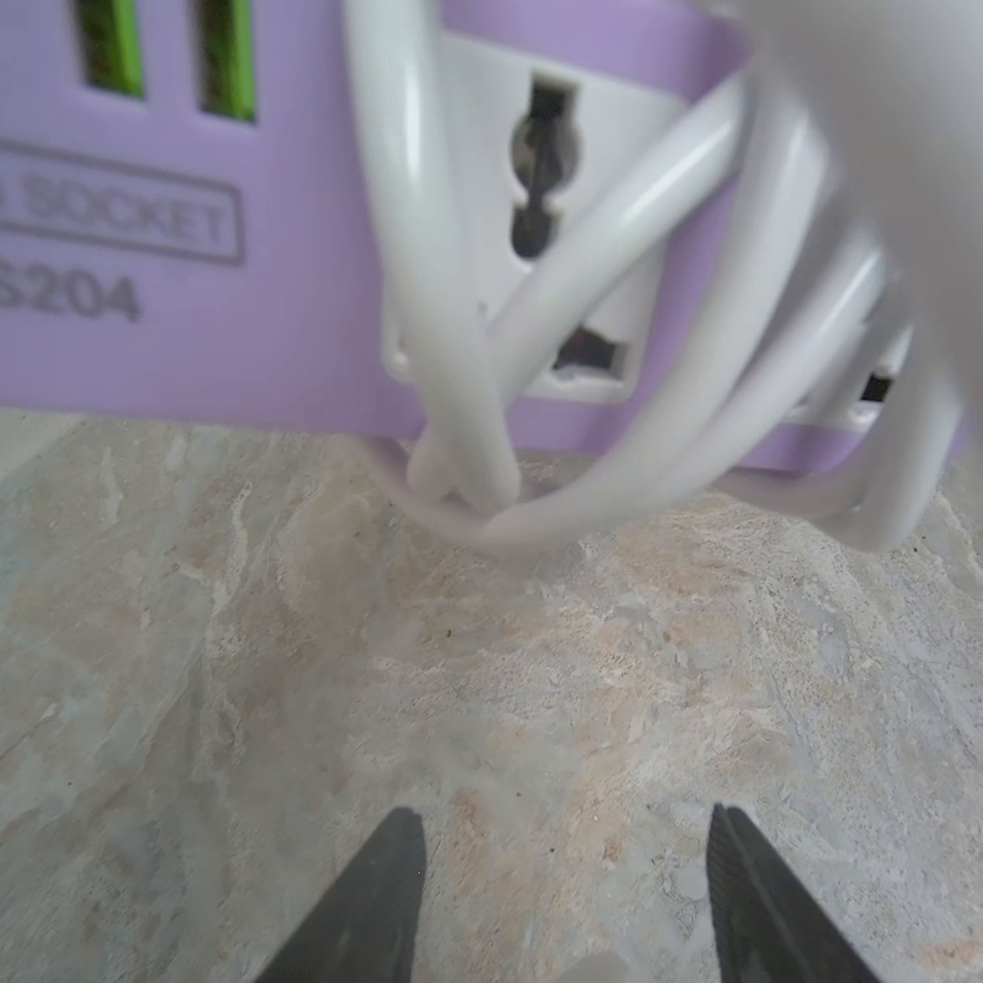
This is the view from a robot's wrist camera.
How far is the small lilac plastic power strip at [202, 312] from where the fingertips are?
About 8.8 centimeters from the small lilac plastic power strip at [202, 312].
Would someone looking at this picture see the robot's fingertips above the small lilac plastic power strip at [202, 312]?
No.
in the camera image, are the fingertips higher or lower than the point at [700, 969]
In the camera image, the fingertips appear higher than the point at [700, 969].
